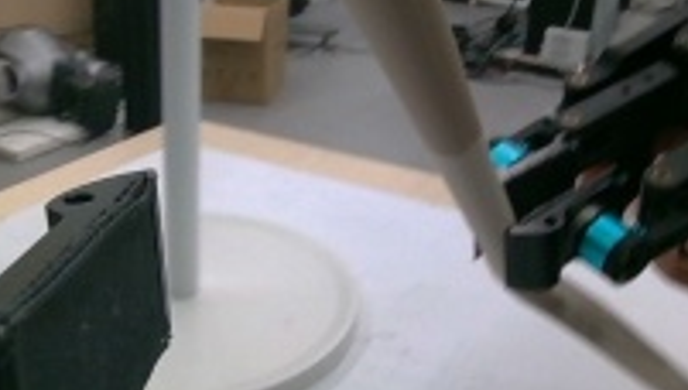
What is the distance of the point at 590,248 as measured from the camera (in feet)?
0.64

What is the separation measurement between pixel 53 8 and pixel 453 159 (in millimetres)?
3265

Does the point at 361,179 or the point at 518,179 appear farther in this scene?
the point at 361,179

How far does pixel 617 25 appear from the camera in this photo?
344.3 cm

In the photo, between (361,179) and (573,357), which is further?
(361,179)

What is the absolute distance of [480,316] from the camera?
45.4cm

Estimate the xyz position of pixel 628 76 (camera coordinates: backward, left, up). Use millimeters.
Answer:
(-238, -93, 39)

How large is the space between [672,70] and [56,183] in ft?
1.62

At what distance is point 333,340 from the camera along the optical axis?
0.40 meters

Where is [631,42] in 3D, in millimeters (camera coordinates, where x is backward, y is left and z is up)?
(-240, -95, 50)

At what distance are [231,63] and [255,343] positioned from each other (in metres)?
2.35

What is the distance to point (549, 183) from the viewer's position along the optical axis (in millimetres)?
224

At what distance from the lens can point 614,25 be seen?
10.956 ft

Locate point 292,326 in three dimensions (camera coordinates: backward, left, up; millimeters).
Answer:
(-414, 28, -73)

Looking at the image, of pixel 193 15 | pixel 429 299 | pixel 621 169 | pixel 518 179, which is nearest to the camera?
pixel 518 179

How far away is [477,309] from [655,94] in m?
0.26

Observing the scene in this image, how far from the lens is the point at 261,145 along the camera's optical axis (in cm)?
69.9

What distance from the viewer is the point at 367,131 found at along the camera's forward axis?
257.7cm

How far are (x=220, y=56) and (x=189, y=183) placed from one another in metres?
2.32

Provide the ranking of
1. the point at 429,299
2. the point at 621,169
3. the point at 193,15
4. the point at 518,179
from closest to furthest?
the point at 518,179
the point at 621,169
the point at 193,15
the point at 429,299

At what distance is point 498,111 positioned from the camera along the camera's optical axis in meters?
2.88

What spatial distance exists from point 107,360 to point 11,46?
258.2cm
